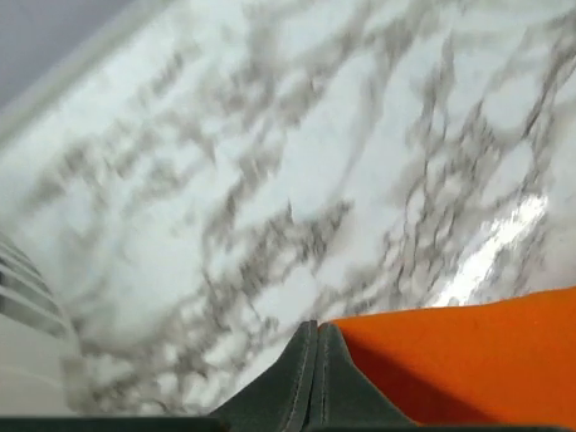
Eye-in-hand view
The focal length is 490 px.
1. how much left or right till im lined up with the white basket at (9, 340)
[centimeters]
left 21.0 centimeters
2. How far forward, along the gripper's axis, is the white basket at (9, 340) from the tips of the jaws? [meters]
0.088 meters
